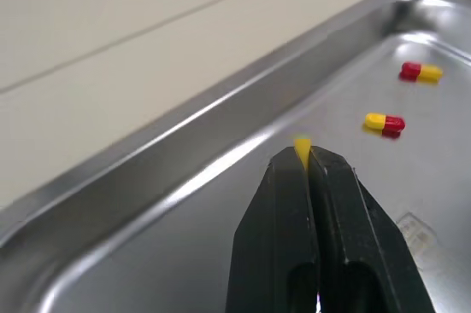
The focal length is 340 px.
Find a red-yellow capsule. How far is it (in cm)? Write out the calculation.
Location: (414, 72)
Edge pixels: (401, 70), (442, 75)
Apparent size = √((442 - 401)² + (75 - 70)²) = 41 px
True size ≈ 2.4 cm
Depth = focal length · true size / apparent size = 340 · 2.4 / 41 = 19.9 cm
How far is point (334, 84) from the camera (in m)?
0.203
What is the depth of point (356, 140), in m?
0.175
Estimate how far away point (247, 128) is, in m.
0.174
